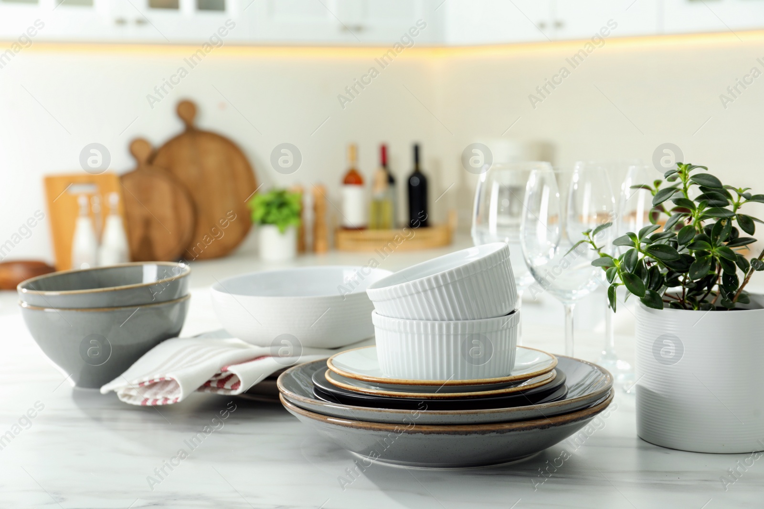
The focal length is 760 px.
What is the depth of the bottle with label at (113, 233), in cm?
227.7
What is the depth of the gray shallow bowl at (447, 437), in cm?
58.4
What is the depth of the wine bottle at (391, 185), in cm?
278.7
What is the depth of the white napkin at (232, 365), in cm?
78.1
